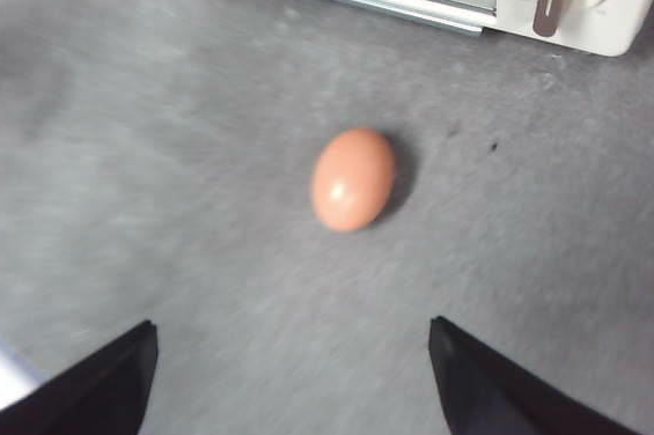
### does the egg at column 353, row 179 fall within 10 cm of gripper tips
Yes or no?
No.

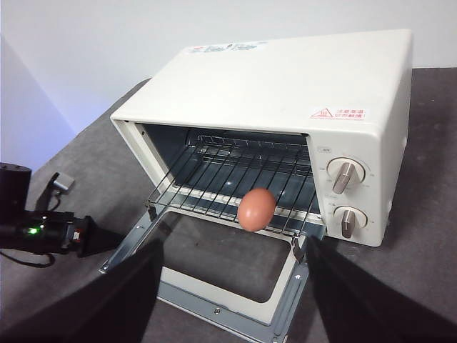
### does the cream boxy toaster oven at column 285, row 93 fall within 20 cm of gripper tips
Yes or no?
No.

